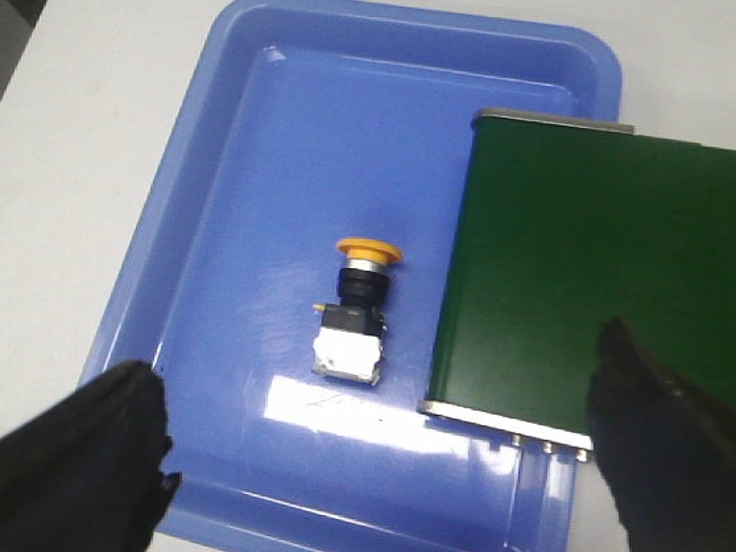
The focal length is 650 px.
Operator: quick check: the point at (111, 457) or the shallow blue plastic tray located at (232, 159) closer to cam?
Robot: The point at (111, 457)
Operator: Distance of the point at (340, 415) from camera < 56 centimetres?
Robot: Yep
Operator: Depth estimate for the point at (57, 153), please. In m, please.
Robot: 0.444 metres
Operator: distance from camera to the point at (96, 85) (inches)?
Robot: 18.0 inches
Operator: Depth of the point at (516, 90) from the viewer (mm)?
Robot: 407 millimetres
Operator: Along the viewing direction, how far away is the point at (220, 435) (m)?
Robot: 0.366 metres
